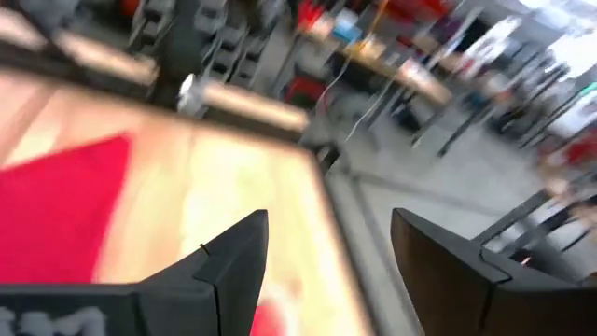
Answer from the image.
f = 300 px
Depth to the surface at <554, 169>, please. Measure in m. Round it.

4.4

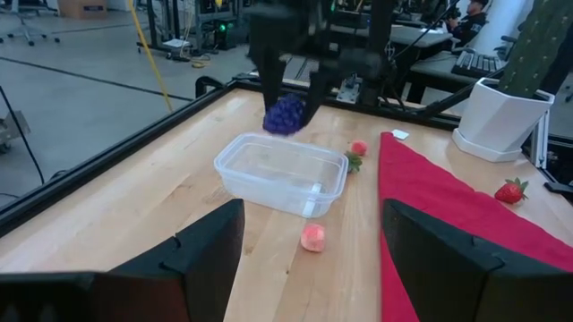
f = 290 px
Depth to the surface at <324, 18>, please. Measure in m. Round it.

0.3

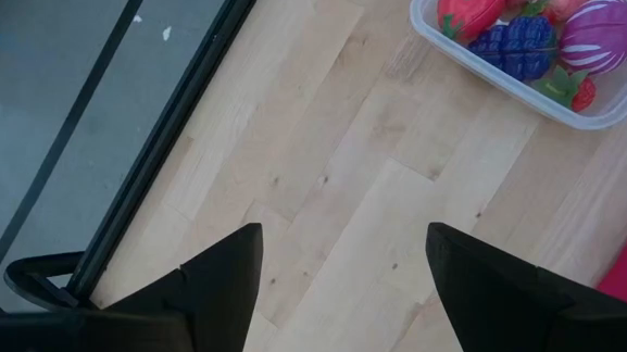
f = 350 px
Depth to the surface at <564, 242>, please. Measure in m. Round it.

0.3

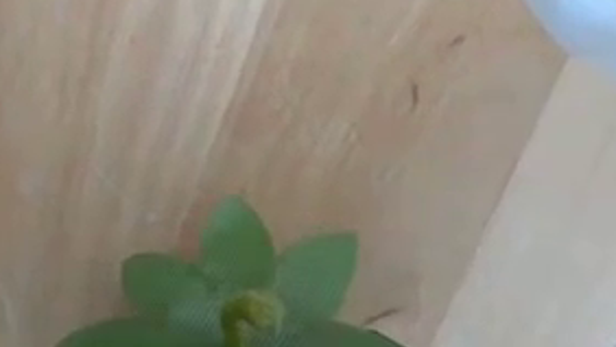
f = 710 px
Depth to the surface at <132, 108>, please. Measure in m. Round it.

0.1

